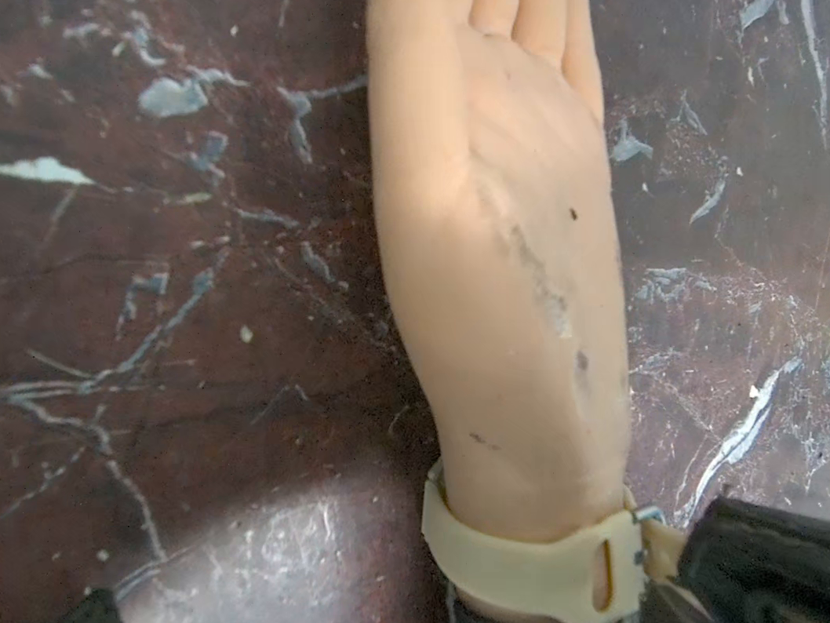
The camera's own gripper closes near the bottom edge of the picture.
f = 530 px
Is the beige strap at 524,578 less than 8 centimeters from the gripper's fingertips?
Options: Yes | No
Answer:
Yes
